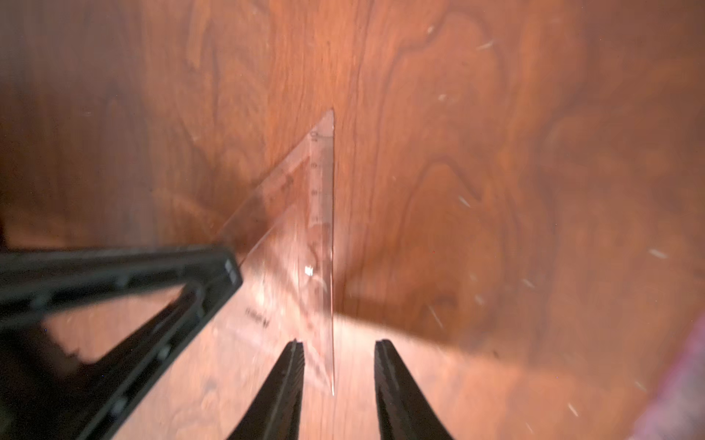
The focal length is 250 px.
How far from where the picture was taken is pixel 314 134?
3.83 inches

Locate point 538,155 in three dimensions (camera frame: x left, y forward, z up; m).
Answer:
(-0.066, 0.083, 0.019)

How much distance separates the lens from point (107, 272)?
2.83 inches

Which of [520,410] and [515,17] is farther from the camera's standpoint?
[520,410]

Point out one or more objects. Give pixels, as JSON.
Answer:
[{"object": "clear triangular ruler", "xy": [306, 235]}]

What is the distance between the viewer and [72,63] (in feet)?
0.374

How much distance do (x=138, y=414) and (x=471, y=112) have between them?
0.239 metres

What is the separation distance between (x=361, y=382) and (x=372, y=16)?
0.461 feet

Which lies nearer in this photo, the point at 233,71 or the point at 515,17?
the point at 515,17

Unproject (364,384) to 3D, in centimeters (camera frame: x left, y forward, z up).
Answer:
(-1.0, 11.6, -7.3)

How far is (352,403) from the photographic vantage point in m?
0.120

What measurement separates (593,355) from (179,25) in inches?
7.90

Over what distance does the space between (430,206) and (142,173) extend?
13.2 centimetres

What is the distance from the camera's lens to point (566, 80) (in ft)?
0.254

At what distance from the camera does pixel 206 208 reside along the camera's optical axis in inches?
4.51

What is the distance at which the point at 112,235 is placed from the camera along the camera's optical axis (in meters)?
0.130

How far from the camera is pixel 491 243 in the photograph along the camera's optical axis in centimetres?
9.2
